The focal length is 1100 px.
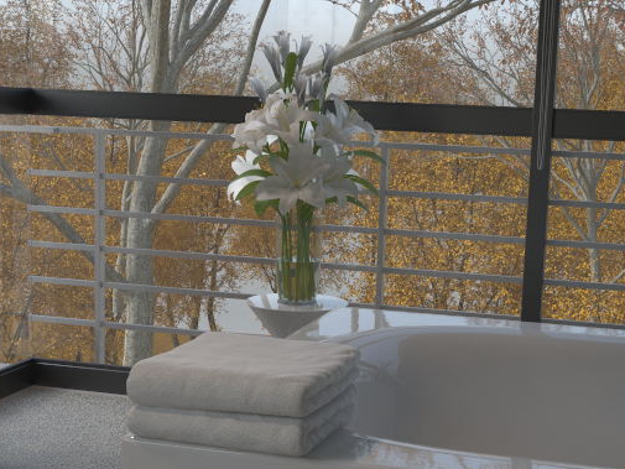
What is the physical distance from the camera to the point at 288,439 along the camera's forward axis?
1.72 m

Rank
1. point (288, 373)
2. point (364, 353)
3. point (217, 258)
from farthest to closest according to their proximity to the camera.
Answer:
point (217, 258) > point (364, 353) > point (288, 373)

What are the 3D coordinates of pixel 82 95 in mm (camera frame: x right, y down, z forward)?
(-803, -483, 3921)

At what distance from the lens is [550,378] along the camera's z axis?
2.74 metres

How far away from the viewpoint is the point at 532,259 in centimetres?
349

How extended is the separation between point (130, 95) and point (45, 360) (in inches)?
40.5

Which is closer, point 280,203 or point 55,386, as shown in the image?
point 280,203

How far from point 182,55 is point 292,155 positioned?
14.5m

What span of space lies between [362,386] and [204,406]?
84cm

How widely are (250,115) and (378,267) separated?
14.0 feet

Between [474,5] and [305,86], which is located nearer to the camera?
[305,86]

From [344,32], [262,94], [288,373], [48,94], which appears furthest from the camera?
[344,32]

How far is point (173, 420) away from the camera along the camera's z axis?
1795 millimetres

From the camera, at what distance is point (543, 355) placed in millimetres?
2757

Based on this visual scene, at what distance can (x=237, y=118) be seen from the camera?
376 cm

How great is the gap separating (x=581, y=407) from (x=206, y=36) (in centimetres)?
1525

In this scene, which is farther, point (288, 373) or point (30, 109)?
point (30, 109)

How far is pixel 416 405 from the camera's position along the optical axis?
2699 millimetres

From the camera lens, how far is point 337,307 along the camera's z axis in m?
3.07

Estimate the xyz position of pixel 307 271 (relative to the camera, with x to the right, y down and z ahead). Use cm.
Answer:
(-1, 11, 322)

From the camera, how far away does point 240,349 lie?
1948 millimetres

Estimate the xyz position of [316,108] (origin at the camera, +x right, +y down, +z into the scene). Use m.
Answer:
(0.01, -0.36, 3.20)

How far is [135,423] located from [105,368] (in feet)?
7.36
